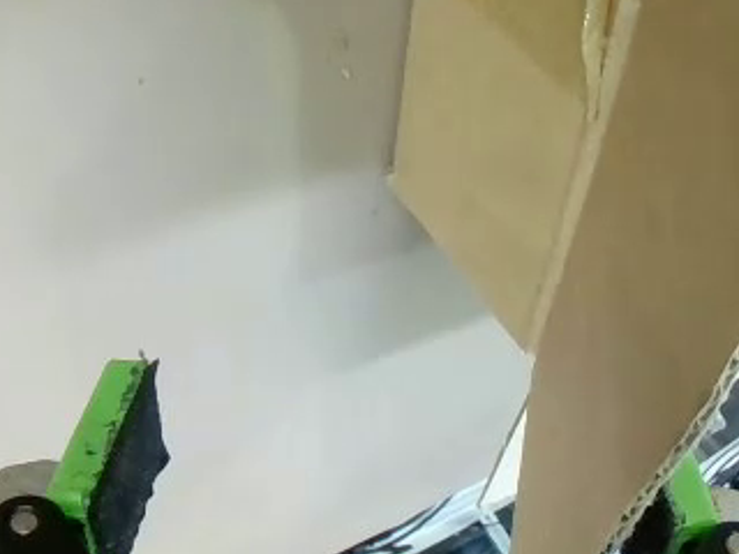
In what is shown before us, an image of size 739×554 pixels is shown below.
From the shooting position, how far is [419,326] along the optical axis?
436 millimetres

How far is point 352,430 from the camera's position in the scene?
0.48 m

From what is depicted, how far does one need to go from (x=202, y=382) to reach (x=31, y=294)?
10.6cm

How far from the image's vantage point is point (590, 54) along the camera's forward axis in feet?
0.66

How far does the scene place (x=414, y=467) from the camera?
1.820ft

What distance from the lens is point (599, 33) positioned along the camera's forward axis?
197mm

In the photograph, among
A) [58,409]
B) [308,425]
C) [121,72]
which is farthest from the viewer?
[308,425]

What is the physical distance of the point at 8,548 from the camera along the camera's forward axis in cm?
9.5

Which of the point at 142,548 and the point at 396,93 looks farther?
the point at 142,548

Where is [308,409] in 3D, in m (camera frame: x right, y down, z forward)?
(-0.032, 0.071, 0.441)

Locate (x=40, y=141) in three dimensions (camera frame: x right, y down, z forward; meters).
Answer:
(-0.107, -0.042, 0.256)

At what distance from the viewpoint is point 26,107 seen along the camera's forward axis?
0.24 m

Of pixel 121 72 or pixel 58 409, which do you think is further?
pixel 58 409

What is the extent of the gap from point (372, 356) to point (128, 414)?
305 millimetres

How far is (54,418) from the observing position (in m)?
0.35

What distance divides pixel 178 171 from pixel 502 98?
4.64 inches

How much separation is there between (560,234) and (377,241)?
0.14 metres

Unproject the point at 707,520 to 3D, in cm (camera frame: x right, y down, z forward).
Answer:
(4.8, 3.6, 11.1)

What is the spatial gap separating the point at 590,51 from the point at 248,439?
0.30 meters

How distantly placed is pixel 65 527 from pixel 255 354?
287 millimetres

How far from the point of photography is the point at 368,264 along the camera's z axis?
0.38m

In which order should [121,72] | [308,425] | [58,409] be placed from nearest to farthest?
1. [121,72]
2. [58,409]
3. [308,425]

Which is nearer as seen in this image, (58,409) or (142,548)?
(58,409)
